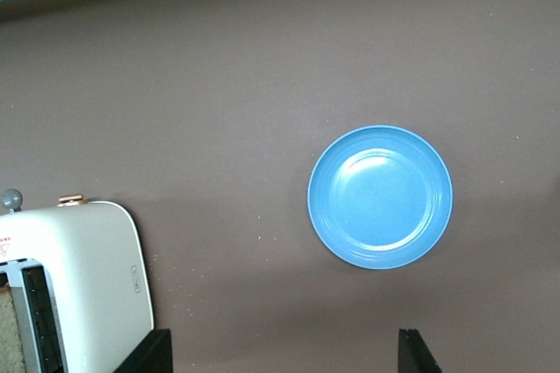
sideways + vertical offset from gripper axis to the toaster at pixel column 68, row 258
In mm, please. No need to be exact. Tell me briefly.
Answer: It's 256 millimetres to the left and 34 millimetres down.
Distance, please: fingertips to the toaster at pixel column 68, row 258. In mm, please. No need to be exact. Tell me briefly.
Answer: 359 millimetres.
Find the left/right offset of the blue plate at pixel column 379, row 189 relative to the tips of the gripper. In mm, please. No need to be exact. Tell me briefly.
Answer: Looks like 106 millimetres to the right.
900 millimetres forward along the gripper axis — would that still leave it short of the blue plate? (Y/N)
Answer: N
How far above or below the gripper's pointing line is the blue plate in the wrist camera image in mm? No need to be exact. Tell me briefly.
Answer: Nudge it 31 millimetres up.
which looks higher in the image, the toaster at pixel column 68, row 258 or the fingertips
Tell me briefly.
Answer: The toaster at pixel column 68, row 258 is higher in the image.
